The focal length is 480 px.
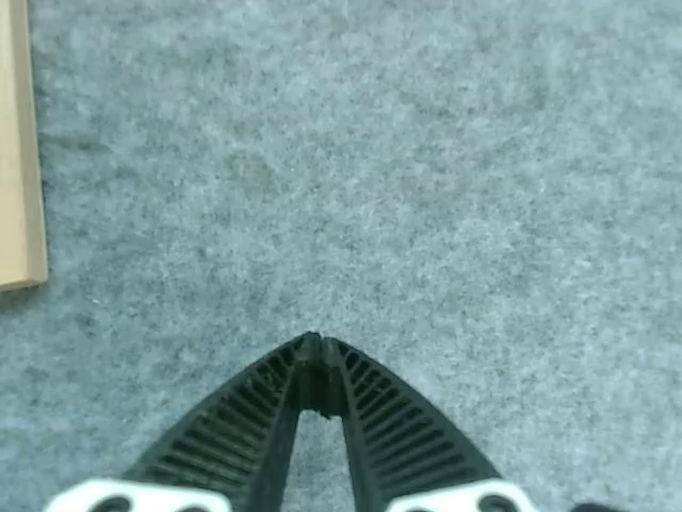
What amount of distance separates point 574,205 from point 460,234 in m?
0.03

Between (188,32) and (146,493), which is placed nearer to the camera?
(146,493)

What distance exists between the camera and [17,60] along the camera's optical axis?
141 mm

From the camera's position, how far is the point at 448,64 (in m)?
0.15

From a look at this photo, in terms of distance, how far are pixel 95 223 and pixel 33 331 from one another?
0.03 m

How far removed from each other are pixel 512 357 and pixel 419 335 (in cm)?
2.6

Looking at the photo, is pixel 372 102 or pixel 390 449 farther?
pixel 372 102

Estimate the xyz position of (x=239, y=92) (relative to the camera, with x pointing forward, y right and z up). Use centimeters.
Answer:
(14.5, -3.5, 4.9)

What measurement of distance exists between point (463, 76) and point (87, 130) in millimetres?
114

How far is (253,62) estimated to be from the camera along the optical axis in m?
0.15

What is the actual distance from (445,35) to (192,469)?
5.33 inches

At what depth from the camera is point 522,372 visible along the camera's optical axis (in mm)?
133

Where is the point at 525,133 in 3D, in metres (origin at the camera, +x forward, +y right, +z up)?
(0.143, 0.051, 0.036)

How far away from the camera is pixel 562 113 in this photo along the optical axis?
0.14 metres

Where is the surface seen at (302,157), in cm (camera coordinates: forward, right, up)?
(14.2, -1.5, 2.9)

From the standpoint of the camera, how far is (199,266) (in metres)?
0.14

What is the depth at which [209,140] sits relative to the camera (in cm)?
14.3

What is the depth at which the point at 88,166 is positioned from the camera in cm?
14.2

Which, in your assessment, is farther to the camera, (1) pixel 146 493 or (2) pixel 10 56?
(2) pixel 10 56

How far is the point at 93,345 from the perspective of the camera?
0.14m

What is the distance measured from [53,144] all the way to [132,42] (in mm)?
39
